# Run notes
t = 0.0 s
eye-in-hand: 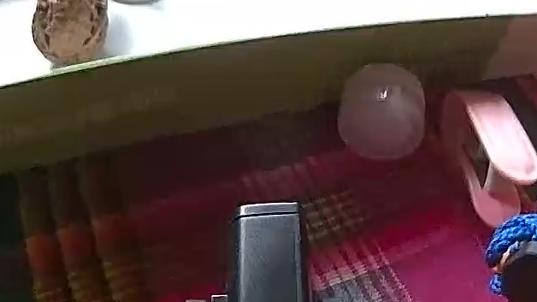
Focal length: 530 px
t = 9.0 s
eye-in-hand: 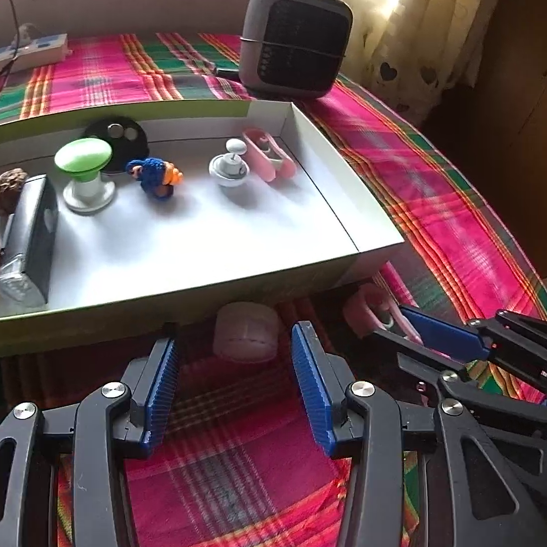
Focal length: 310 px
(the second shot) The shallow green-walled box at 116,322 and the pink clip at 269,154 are 0.16m apart.
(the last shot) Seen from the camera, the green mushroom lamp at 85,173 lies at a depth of 0.14m.
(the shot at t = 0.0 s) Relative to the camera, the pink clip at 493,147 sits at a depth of 0.15m.
